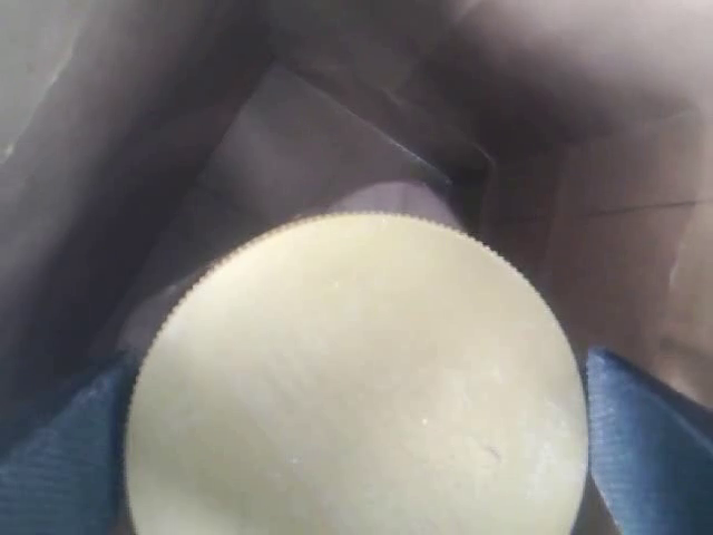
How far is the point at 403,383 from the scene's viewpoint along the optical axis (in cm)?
10.5

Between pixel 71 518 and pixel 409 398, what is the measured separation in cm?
6.1

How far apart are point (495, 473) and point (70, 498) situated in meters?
0.08

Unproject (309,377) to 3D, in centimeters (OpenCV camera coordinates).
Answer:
(-0.9, 2.5, 10.3)

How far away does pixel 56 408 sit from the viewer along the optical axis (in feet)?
0.29

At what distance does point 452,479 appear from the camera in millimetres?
106

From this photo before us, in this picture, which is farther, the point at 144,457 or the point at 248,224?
the point at 248,224

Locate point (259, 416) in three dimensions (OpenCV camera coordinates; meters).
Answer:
(-0.018, 0.032, 0.102)

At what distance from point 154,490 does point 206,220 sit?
0.749 feet

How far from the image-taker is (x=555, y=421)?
109 mm

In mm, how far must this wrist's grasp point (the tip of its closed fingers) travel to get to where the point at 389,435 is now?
16

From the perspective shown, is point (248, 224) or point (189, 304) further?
point (248, 224)

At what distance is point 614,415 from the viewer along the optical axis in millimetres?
104

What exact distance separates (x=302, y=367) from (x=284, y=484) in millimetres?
22

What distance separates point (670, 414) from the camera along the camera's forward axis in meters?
0.09

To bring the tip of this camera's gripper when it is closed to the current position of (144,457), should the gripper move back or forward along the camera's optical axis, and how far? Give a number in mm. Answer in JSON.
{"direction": "back", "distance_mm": 20}

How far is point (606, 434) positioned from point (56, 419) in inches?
3.86

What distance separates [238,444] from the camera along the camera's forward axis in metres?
0.10

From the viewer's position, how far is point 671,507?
0.09 m

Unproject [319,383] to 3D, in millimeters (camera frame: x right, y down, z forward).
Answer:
(-7, 27, 103)

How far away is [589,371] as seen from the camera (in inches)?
4.44

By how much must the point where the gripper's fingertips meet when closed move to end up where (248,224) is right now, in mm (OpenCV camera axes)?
(-63, -43, 198)
